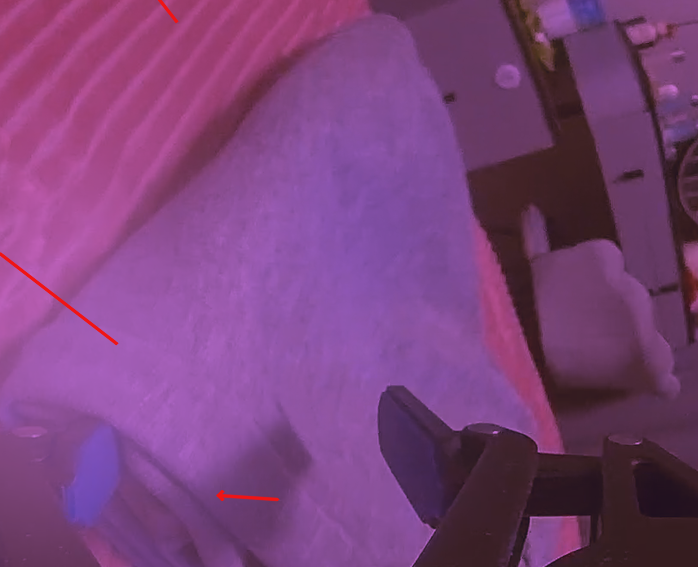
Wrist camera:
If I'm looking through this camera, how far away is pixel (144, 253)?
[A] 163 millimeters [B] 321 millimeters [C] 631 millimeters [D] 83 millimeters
A
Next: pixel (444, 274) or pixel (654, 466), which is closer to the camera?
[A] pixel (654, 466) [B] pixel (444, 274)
A
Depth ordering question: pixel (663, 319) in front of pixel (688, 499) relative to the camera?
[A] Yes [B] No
B
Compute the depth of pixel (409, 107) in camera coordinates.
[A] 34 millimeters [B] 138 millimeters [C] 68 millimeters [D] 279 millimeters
D
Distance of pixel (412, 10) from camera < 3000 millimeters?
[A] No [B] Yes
B
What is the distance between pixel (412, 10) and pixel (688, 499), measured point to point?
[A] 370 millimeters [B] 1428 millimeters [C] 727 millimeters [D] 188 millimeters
B
